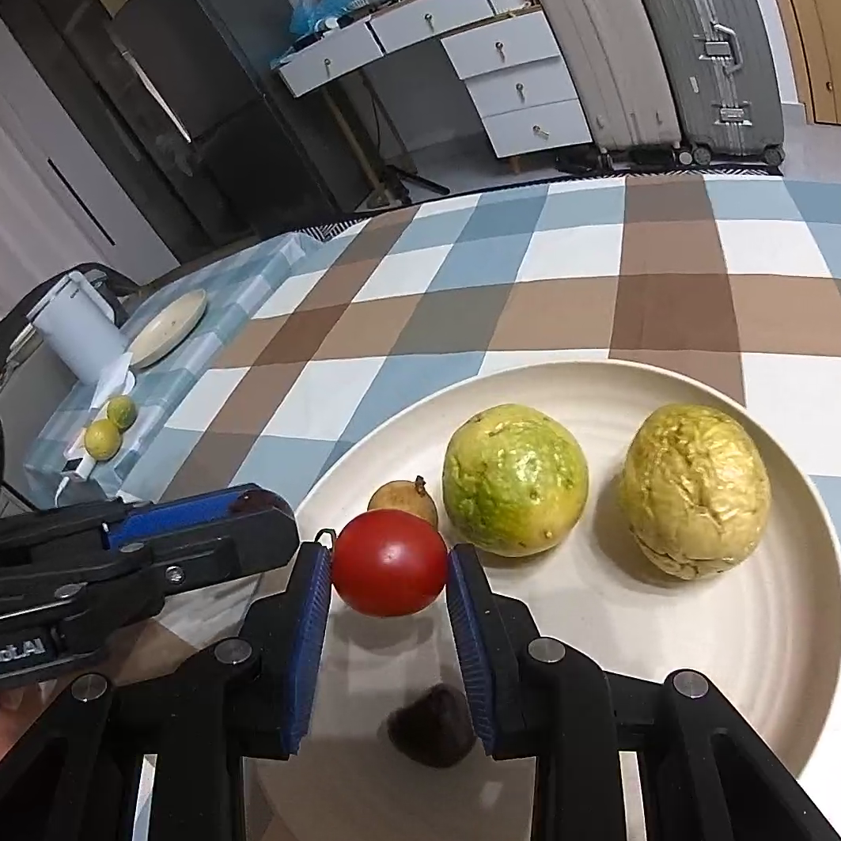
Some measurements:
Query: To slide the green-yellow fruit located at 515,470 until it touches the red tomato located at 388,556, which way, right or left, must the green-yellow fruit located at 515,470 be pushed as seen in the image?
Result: Left
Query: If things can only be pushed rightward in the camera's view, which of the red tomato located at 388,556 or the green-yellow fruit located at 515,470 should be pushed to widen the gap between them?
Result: The green-yellow fruit
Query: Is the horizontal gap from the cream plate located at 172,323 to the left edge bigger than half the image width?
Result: No
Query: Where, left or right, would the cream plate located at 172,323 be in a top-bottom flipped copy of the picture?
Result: Left
